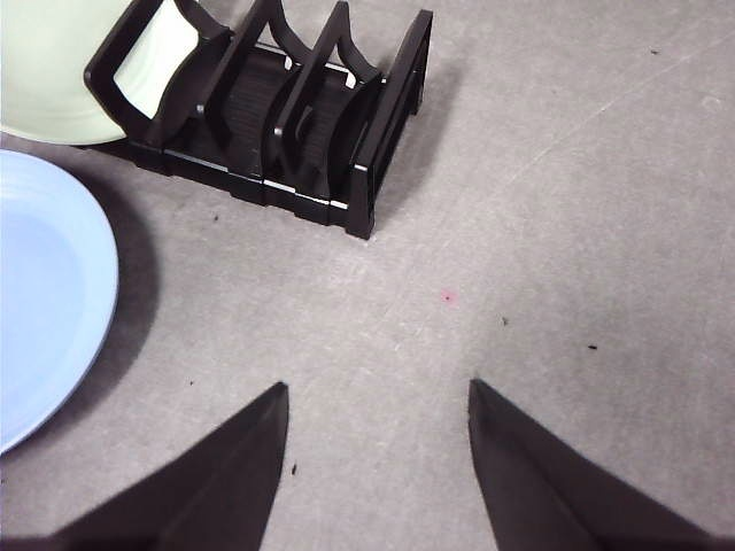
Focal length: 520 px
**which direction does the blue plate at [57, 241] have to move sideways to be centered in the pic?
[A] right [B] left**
[A] right

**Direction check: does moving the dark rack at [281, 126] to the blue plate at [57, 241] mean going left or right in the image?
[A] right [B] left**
[B] left

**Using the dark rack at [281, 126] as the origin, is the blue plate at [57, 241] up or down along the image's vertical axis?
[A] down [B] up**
[A] down

